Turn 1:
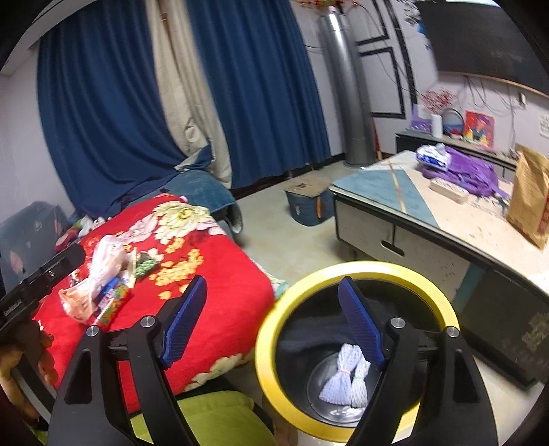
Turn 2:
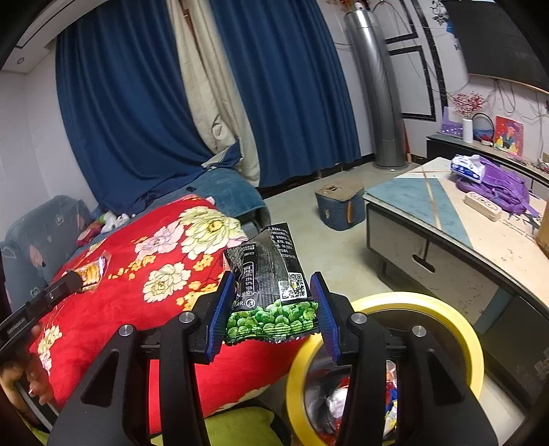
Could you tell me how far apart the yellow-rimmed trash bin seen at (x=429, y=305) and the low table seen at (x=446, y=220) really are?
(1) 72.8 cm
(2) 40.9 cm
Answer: 2
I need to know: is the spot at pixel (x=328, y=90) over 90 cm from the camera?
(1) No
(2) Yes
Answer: 2
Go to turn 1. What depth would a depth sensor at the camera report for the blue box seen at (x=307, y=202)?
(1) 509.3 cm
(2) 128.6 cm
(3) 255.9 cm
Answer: 2
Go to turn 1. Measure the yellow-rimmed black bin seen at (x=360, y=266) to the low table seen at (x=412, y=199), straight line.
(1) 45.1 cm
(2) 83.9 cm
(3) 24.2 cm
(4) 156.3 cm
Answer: 1
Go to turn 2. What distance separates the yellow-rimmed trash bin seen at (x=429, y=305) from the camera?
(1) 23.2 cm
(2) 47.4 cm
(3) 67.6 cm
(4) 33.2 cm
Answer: 1
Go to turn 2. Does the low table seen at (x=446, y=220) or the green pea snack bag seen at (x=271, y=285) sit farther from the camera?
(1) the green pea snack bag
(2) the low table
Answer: 2
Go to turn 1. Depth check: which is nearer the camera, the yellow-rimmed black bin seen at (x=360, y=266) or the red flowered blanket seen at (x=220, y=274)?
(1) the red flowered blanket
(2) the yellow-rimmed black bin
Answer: 1
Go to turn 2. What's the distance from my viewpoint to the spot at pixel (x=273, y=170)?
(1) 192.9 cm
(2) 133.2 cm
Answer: 1
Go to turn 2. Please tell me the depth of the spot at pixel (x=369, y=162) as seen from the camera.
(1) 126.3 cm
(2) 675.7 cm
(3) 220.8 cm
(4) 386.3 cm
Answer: 3
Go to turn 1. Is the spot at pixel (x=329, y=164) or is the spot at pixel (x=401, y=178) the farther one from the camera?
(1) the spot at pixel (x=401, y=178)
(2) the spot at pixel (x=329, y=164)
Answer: 2
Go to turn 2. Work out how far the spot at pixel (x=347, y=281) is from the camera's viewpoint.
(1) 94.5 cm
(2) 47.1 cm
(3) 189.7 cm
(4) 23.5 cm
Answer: 1
